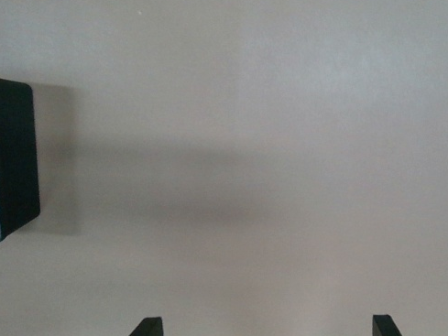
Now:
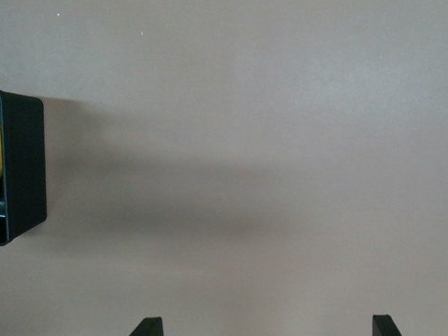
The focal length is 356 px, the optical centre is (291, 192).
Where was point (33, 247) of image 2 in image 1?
[26, 244]
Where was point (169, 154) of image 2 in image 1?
[170, 144]
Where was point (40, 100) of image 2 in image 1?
[29, 86]
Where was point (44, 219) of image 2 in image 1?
[37, 215]
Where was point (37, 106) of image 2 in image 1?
[25, 93]
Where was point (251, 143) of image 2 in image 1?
[258, 132]
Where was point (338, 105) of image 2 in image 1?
[350, 92]
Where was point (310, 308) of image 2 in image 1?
[319, 301]
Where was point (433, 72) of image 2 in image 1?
out of view
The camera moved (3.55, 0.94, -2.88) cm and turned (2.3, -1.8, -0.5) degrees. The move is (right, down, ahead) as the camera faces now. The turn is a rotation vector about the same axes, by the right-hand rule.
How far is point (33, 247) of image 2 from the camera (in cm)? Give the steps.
Match in image 1: (26, 244)
Lens distortion: small
With the camera's turn undone = (26, 244) rotated by (-2.3, 1.8, 0.5) degrees = (41, 255)
Disparity in x = 41 − 33 = 8 px, too small to triangulate
Depth by eye ≈ 67.1 cm
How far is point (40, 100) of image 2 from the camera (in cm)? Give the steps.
Match in image 1: (29, 86)
Lens distortion: small
With the camera's turn undone = (29, 86) rotated by (-2.3, 1.8, 0.5) degrees = (49, 101)
Disparity in x = 49 − 40 = 9 px, too small to triangulate
Depth by eye ≈ 60.6 cm
